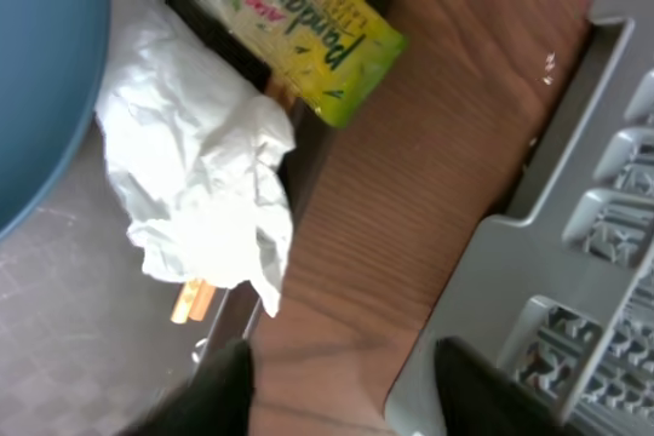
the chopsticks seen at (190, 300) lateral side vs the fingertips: left
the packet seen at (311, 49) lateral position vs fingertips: left by 1.4 centimetres
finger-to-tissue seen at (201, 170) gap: 9.9 centimetres
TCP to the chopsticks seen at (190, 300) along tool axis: 7.9 centimetres
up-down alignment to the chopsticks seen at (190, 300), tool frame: down by 4.5 centimetres
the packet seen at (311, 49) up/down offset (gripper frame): up by 6.4 centimetres
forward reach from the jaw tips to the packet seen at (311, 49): 11.3 centimetres
